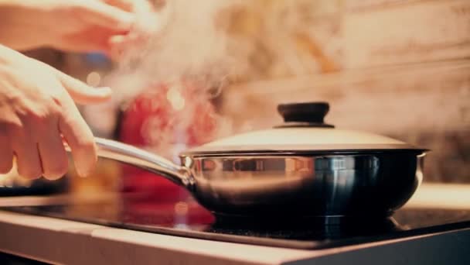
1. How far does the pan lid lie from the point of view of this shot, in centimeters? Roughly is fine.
87
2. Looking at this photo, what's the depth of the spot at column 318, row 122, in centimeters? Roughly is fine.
93
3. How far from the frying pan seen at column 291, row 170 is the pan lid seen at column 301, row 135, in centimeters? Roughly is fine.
6
